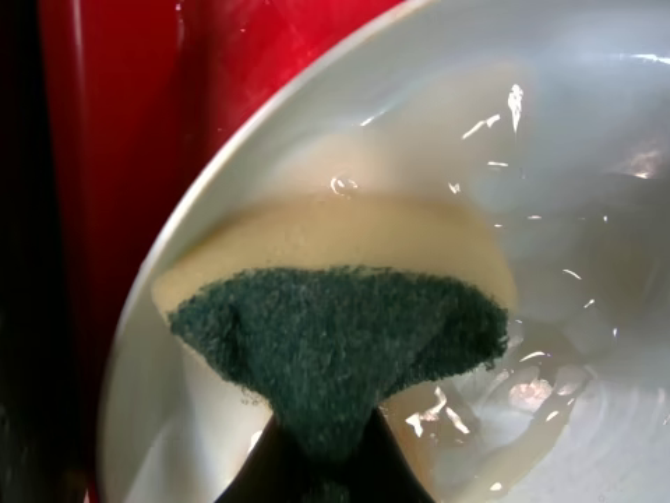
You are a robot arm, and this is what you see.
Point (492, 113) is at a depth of 78 mm.
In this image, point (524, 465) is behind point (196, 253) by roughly 35 mm.
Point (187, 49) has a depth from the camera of 72 mm.
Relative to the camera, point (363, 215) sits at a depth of 78 mm.
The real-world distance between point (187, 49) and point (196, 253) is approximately 33 mm.
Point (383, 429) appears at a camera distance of 74 mm.
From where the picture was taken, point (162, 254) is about 73 mm away.
